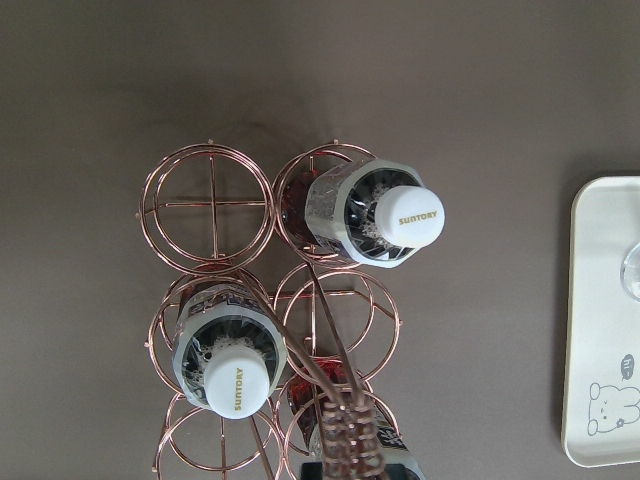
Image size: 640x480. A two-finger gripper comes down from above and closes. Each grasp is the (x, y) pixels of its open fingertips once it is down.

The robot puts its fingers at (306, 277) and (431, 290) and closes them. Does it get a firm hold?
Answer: No

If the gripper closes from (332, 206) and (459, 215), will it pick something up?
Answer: Yes

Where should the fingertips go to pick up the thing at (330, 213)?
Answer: [[404, 163], [418, 272]]

